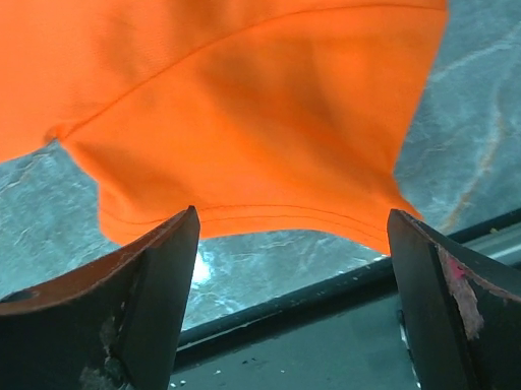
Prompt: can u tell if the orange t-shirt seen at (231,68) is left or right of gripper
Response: left

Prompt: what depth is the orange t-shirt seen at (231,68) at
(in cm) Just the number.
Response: 17

